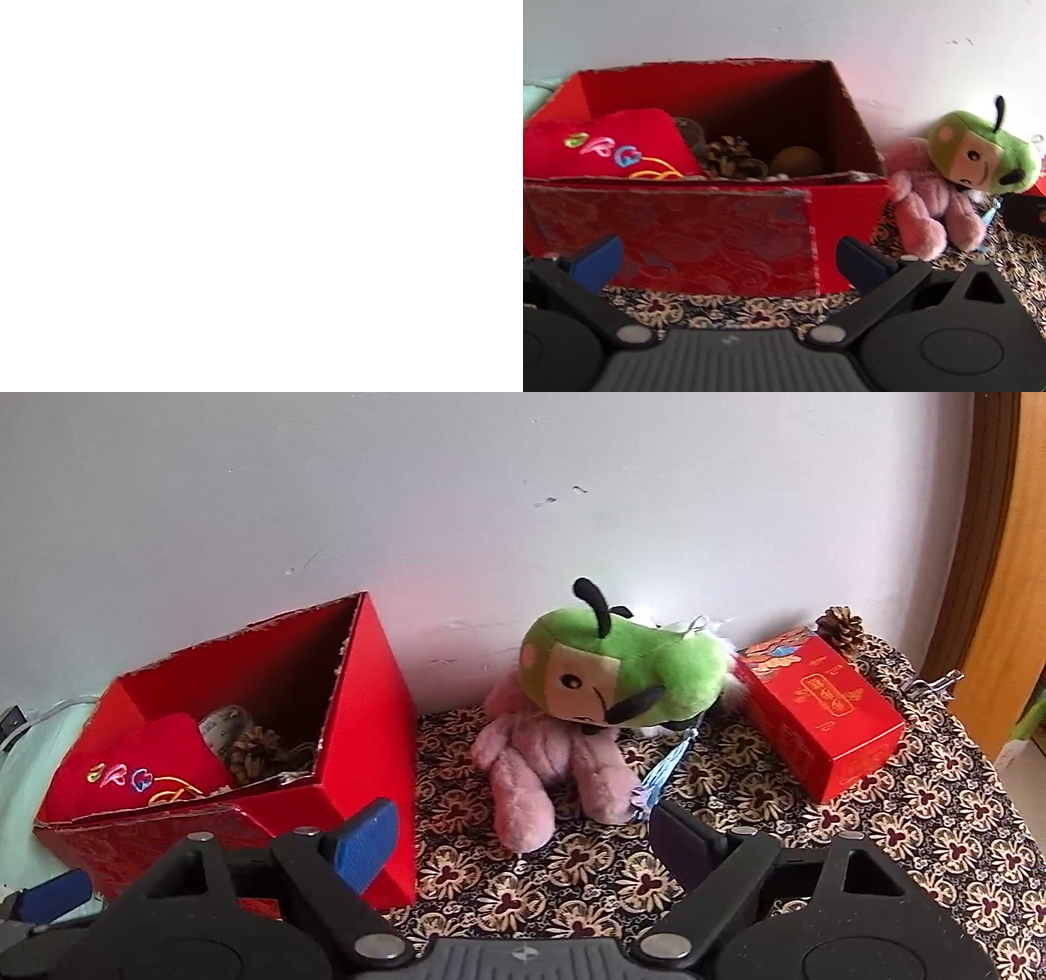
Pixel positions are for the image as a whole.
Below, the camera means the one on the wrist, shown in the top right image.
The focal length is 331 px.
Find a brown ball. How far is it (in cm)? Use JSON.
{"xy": [796, 161], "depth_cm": 32.3}
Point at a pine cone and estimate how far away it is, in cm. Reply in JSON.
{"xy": [727, 153], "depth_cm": 30.6}
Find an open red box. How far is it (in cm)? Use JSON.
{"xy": [849, 213], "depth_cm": 20.0}
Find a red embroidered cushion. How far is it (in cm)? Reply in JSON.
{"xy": [599, 147], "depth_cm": 24.5}
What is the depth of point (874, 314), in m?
0.066
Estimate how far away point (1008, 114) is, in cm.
33.8
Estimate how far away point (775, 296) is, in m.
0.268
